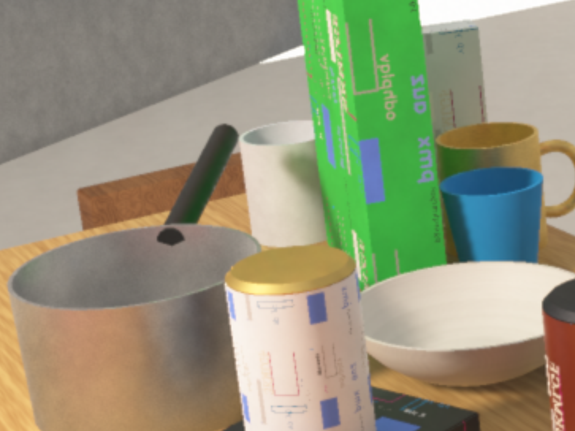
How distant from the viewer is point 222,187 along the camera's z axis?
2759mm

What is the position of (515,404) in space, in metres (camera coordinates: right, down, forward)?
(0.142, 0.118, 1.085)

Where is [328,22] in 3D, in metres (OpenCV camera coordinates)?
(0.030, -0.141, 1.266)

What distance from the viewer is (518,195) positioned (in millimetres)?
1256

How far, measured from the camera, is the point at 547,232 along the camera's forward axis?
1.405 m

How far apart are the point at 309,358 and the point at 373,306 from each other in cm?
25.3

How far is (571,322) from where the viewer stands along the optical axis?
0.916 metres

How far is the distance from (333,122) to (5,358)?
1.000ft

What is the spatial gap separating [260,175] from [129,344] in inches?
15.67

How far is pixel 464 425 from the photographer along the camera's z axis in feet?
3.295

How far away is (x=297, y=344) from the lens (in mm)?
939

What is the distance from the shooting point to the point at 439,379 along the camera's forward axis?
1097 millimetres

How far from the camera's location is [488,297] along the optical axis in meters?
1.211

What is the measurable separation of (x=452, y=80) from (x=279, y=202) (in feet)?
0.573

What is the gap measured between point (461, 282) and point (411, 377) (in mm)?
102

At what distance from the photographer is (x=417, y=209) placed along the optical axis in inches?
49.21

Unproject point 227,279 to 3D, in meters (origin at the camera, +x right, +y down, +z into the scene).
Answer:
(-0.034, 0.036, 0.961)
